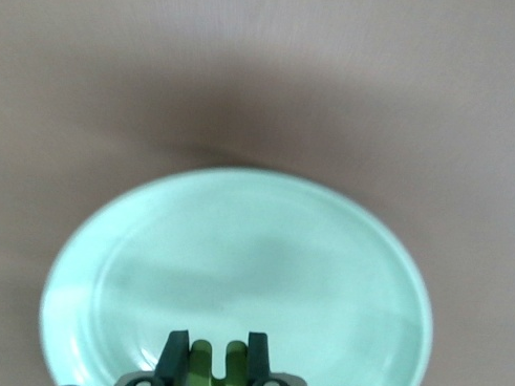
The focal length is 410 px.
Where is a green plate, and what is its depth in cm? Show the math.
Location: (221, 255)
Edges: (49, 276), (427, 298)
Size in the image = √((427 - 49)² + (298 - 276)²) = 379 px
Physical size ≈ 18.1 cm
Distance from the camera = focal length · physical size / size in the image = 410 · 18.1 / 379 = 19.6 cm
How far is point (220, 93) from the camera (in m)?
0.186
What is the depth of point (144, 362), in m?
0.236
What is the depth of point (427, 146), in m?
0.193
